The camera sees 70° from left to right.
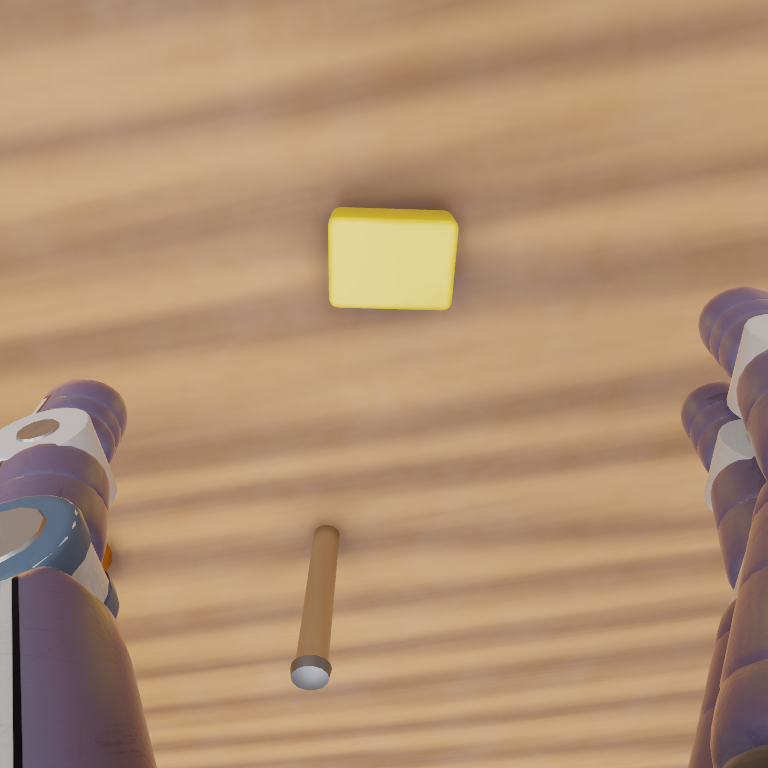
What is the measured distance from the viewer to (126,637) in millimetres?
382

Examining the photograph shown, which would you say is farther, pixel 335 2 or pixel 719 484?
pixel 335 2

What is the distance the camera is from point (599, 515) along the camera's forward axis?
1.098 ft

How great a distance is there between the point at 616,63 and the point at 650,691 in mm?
427

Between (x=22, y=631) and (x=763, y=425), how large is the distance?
0.101 m

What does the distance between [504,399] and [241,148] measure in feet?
0.587

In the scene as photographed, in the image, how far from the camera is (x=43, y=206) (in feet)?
0.811

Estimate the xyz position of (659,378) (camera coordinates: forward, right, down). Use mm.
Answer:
(291, 147, -3)

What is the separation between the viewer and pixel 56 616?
6.6cm

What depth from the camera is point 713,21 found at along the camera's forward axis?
0.217m

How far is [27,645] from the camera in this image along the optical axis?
0.061 metres

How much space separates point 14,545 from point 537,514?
302mm

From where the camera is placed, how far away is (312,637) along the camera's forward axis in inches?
10.47

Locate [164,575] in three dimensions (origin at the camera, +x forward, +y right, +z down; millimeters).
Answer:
(354, -143, 124)

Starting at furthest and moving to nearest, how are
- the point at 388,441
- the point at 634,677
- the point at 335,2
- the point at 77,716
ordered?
the point at 634,677 → the point at 388,441 → the point at 335,2 → the point at 77,716

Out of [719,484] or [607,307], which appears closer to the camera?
[719,484]

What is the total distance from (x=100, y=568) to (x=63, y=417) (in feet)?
0.128

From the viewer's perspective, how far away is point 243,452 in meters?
0.311

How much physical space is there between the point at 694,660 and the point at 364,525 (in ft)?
0.896

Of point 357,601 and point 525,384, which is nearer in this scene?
point 525,384

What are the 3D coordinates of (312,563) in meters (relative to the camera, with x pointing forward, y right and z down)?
(0.311, -0.041, 0.102)

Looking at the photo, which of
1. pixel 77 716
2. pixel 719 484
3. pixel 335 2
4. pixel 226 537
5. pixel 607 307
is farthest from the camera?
pixel 226 537

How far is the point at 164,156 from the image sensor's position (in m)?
0.238
